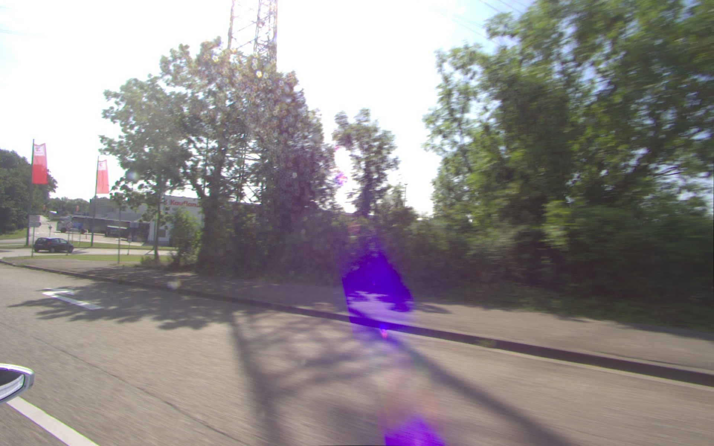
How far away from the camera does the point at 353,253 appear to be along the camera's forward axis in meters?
9.84

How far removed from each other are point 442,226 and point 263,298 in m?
4.46

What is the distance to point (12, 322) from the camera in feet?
20.7

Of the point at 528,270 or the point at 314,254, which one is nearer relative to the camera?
the point at 528,270

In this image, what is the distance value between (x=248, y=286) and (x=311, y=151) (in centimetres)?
545

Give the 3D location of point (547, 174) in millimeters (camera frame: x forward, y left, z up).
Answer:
(8106, -4222, 1187)

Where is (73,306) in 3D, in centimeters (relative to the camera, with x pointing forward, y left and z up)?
(768, 598, -155)

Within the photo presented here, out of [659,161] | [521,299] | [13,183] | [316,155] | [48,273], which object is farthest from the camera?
[13,183]

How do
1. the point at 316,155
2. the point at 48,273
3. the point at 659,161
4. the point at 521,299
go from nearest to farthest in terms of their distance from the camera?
1. the point at 521,299
2. the point at 659,161
3. the point at 316,155
4. the point at 48,273

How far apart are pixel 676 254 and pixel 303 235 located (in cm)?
830

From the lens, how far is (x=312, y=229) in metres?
11.1

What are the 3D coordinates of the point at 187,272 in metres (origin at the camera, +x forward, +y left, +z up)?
(13.70, 6.36, -1.56)

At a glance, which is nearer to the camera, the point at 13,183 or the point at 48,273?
the point at 48,273

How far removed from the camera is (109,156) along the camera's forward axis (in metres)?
14.2

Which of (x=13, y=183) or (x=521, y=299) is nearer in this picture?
(x=521, y=299)

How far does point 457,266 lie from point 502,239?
1275mm

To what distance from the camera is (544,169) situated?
855 centimetres

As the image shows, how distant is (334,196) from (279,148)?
106 inches

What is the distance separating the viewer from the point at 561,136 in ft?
30.7

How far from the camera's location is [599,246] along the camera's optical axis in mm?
6677

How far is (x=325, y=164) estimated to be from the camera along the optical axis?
1268cm

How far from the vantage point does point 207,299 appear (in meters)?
8.53

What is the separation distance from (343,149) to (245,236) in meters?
4.59
